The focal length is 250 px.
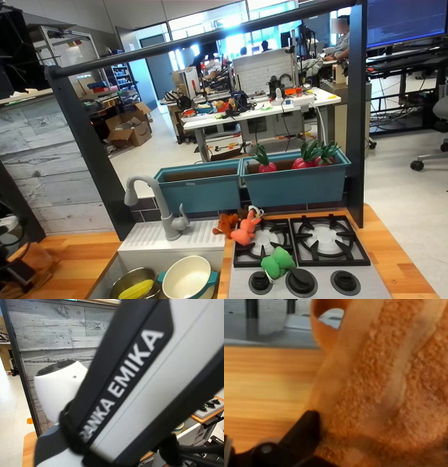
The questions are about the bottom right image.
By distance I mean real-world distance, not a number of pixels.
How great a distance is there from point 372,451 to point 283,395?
2.44 inches

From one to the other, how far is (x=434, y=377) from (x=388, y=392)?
0.024 metres

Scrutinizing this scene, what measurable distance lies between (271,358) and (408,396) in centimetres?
8.0

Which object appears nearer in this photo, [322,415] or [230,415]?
[322,415]

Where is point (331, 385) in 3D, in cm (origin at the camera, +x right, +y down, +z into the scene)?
(-0.3, 0.1, 13.5)

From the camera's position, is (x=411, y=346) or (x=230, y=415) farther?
(x=230, y=415)

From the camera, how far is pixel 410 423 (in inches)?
5.09

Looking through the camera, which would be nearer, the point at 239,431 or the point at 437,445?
the point at 437,445

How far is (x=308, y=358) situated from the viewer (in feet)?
0.475

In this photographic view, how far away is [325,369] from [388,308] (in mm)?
44

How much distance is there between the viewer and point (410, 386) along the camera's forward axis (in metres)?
0.127

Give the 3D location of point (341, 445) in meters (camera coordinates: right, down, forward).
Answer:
(0.003, 0.034, 0.136)

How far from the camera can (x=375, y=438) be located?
13.5 centimetres

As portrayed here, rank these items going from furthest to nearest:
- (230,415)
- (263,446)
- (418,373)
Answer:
(230,415) → (418,373) → (263,446)

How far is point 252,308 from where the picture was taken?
0.313 metres

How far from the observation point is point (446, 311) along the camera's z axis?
12.2 cm

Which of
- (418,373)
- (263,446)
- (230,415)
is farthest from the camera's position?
(230,415)

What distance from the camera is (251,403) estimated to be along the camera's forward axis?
16.0 cm

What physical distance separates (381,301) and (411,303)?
1.5 centimetres

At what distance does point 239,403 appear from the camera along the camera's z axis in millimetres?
162

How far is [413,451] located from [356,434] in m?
0.030

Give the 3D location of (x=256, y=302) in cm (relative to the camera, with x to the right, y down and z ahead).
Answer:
(-9.8, -10.0, 31.5)

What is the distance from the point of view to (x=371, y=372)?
5.03 inches
